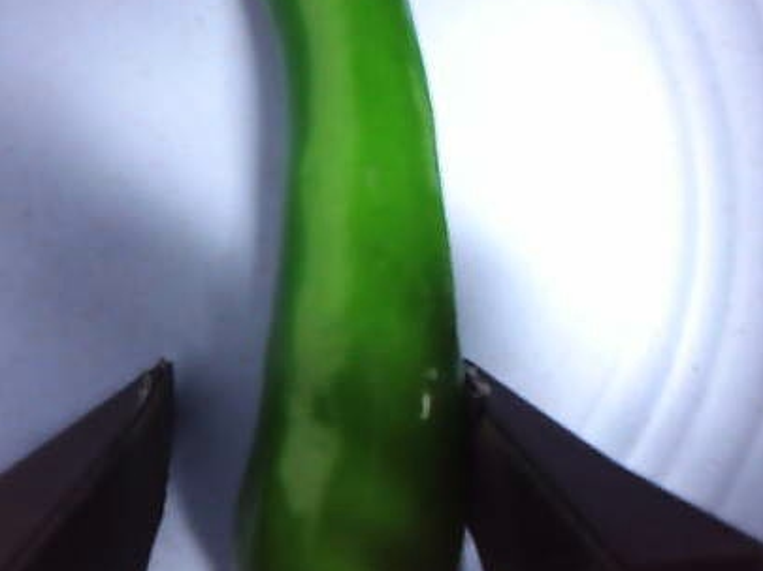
State the distance between the gripper fingertips and the pepper seen at (x=358, y=293). Answer: approximately 0.024 metres
